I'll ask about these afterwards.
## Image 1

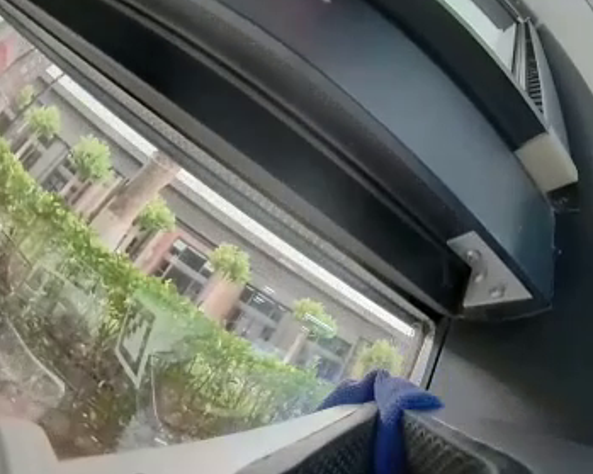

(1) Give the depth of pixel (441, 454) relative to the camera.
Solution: 53 mm
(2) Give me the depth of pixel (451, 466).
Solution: 47 mm
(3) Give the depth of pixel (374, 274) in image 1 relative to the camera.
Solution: 138 mm
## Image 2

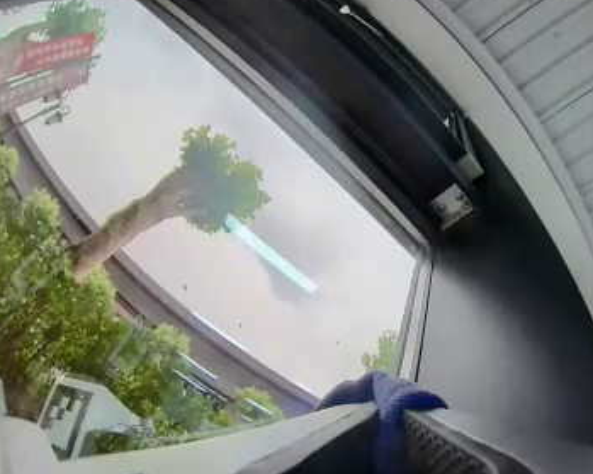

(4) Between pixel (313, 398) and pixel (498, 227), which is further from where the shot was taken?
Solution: pixel (498, 227)
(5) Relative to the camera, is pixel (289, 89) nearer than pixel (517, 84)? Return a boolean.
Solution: true
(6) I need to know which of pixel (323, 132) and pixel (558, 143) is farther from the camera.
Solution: pixel (558, 143)
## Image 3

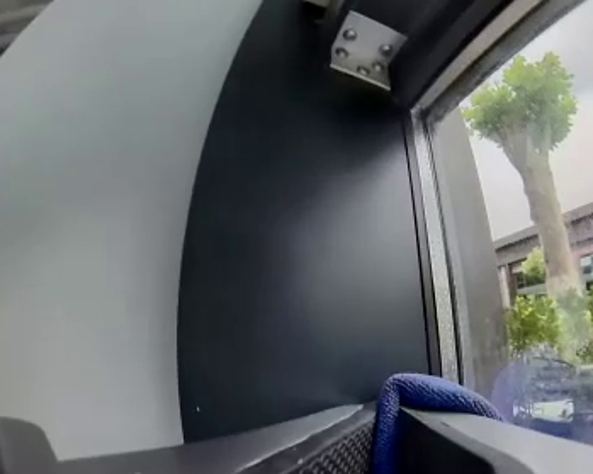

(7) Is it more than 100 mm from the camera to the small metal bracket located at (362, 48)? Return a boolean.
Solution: true
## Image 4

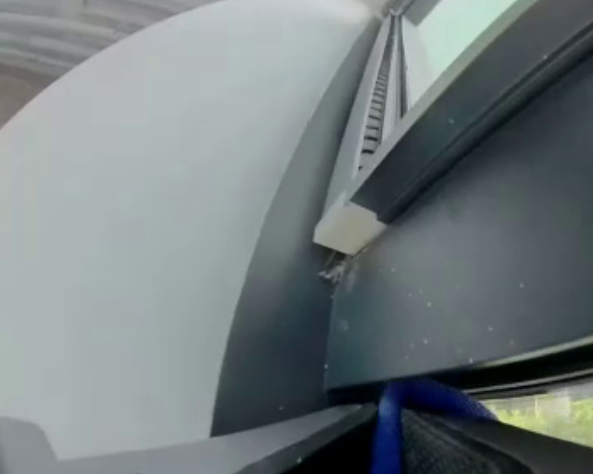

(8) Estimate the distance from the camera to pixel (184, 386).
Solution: 151 mm
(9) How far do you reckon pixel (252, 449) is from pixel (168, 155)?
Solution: 248 mm
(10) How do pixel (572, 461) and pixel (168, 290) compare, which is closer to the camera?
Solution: pixel (572, 461)
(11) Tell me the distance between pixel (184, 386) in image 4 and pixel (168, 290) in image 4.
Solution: 66 mm
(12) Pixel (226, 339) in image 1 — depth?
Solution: 137 mm
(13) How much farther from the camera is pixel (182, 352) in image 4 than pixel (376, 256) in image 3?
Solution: 45 mm
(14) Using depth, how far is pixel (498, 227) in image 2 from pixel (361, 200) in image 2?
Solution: 150 mm
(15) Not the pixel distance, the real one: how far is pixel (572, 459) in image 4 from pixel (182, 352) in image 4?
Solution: 200 mm
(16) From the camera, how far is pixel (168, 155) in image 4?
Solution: 245 mm
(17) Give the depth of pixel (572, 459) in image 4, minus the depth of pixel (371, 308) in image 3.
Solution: -85 mm
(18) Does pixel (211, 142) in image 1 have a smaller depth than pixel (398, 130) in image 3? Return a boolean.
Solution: true
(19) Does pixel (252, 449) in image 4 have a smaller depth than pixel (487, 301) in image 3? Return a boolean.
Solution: true
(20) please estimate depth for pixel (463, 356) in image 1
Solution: 103 mm
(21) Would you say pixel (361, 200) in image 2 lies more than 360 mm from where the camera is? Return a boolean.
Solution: false
